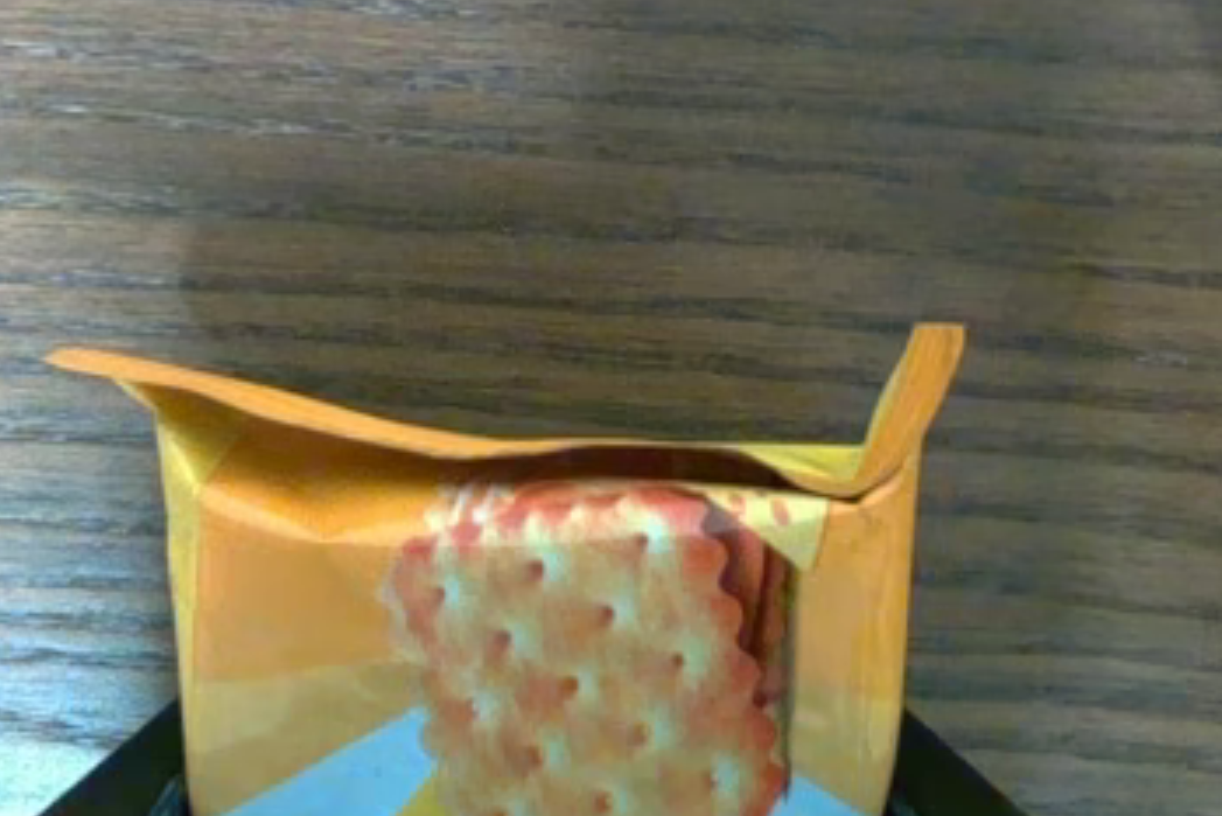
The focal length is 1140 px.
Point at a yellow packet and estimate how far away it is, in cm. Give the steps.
Position in the image: (540, 642)
Edge pixels: (182, 668), (906, 647)
Span in pixels = √((906 - 182)² + (668 - 647)²) = 724 px
Actual span ≈ 4.9 cm
Depth = focal length · actual span / span in pixels = 1140 · 4.9 / 724 = 7.7 cm
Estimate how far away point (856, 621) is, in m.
0.074
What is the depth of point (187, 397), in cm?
8.4
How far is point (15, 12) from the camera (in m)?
0.097
